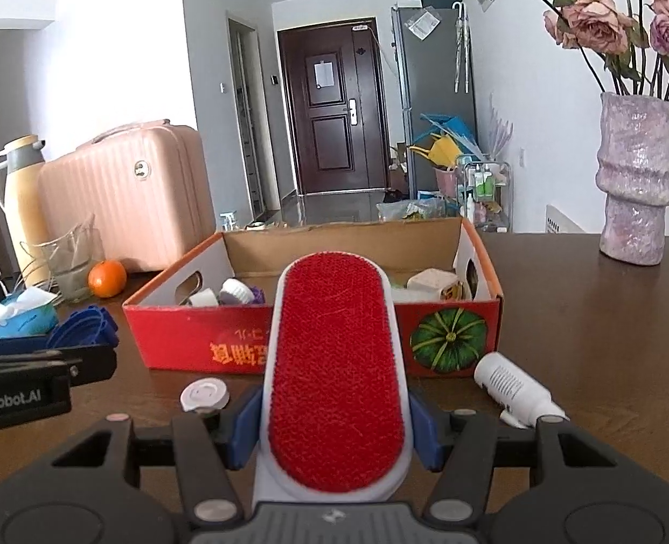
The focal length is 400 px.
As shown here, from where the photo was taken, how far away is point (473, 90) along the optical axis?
270.4 centimetres

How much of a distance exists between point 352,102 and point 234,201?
2113 mm

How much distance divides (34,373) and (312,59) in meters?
5.004

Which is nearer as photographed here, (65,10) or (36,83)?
(65,10)

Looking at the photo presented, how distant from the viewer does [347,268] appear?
0.180 meters

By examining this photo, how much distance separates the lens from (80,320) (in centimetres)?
20.7

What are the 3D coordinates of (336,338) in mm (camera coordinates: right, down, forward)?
(1, 24, 146)

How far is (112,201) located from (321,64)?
4496 mm

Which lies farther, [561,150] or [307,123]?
[307,123]

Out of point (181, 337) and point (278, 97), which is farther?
point (278, 97)

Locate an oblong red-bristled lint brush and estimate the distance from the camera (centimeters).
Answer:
(337, 373), 13.3 centimeters

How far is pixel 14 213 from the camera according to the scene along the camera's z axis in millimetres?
613

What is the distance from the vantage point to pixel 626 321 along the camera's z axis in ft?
1.132

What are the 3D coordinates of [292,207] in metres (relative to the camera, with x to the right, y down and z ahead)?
(-0.481, -0.739, 4.536)

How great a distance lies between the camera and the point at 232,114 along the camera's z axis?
3.318m

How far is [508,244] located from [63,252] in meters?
0.729

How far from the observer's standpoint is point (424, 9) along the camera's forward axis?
2.506 m

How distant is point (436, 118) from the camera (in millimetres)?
2640
